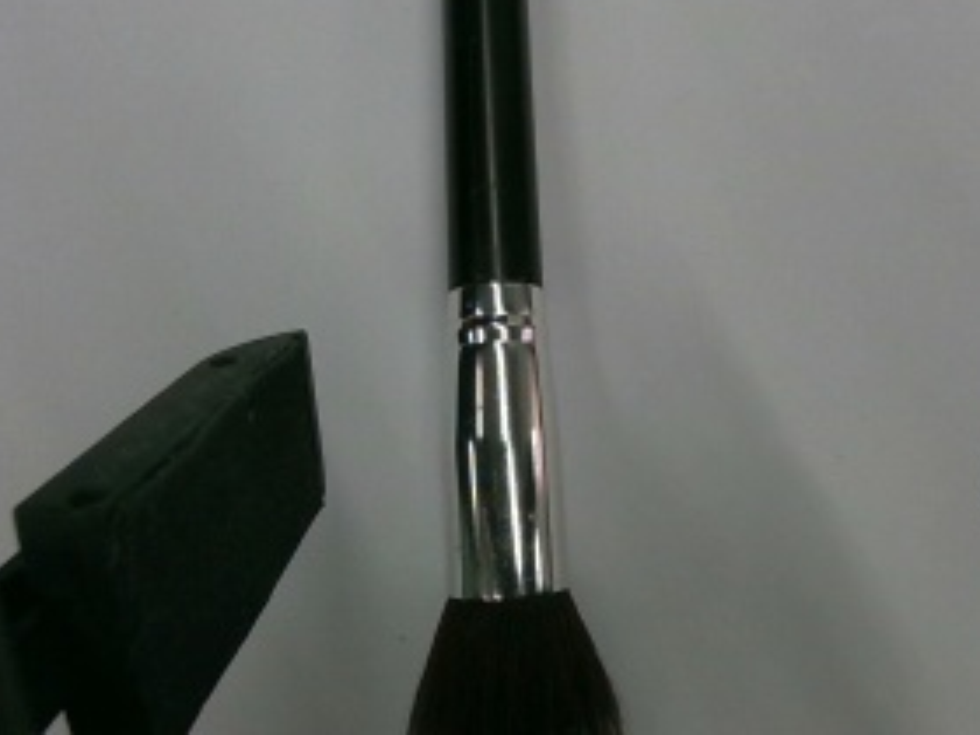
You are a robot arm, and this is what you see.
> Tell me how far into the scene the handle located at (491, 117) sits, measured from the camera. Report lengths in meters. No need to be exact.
0.14
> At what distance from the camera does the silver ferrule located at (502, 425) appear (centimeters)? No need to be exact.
13
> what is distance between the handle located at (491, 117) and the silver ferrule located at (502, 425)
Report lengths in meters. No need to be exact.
0.06
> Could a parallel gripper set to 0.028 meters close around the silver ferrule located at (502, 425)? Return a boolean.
true
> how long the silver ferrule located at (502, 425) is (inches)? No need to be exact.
2
